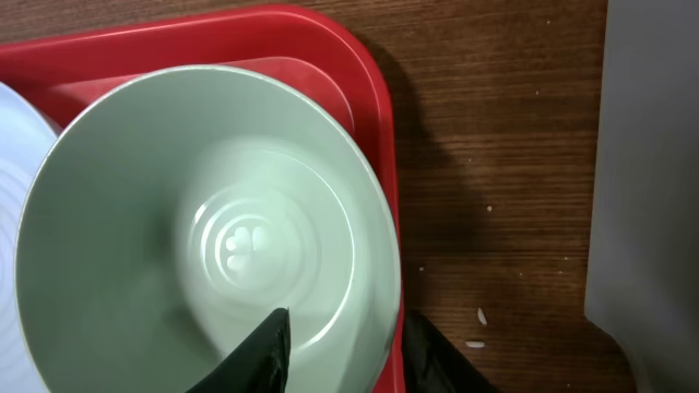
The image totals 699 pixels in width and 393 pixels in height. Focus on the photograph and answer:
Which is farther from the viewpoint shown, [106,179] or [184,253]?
[184,253]

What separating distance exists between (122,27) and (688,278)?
236mm

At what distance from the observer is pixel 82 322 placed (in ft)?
0.393

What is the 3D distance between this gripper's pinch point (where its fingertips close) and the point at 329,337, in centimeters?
4.7

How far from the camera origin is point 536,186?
5.23 inches

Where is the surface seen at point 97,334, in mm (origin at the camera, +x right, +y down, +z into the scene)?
(-87, 49, 123)

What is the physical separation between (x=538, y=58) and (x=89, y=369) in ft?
0.634

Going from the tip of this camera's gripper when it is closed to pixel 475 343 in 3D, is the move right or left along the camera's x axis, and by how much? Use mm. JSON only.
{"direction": "right", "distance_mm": 50}

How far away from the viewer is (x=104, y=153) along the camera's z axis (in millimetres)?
119

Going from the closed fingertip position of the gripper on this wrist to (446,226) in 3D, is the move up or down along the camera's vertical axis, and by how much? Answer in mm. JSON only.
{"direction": "up", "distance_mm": 23}

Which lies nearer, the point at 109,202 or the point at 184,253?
the point at 109,202

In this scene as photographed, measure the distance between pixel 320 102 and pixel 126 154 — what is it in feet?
0.246

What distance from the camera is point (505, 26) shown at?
0.136 metres

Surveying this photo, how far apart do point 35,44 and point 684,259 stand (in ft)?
0.887

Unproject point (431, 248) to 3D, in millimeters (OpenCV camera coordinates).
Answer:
(34, 21, 139)

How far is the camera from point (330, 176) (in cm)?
13.5

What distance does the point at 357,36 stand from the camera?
147mm

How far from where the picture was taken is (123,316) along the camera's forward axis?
0.132 m

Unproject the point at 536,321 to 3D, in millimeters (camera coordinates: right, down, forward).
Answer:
(72, 47, 132)

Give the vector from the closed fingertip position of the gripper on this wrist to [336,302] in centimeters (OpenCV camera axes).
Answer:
(-0.3, 0.7, 4.5)

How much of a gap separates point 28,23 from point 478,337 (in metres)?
0.256

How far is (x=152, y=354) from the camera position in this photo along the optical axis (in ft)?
0.434

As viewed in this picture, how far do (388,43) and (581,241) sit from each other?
0.107 m

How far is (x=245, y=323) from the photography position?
0.148 meters
